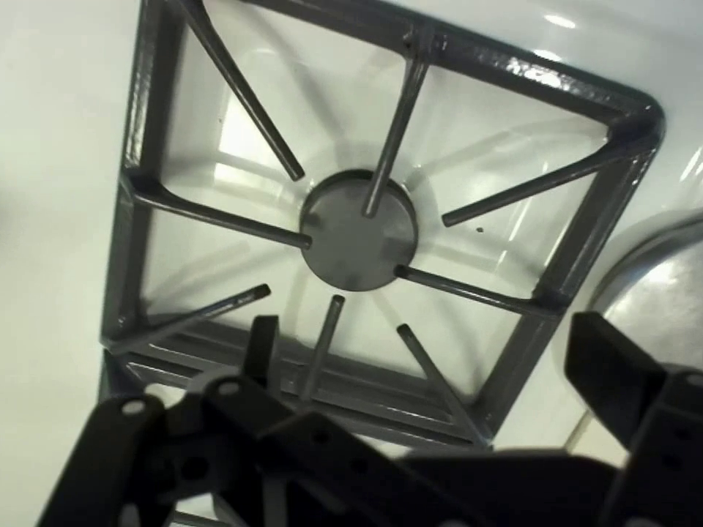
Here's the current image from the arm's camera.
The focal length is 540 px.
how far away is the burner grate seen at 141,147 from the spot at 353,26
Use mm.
127
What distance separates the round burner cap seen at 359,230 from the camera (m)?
0.298
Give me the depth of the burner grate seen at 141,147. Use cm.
28.3
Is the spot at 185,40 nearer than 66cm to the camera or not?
yep
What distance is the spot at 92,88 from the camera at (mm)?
274
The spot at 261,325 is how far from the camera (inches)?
5.8
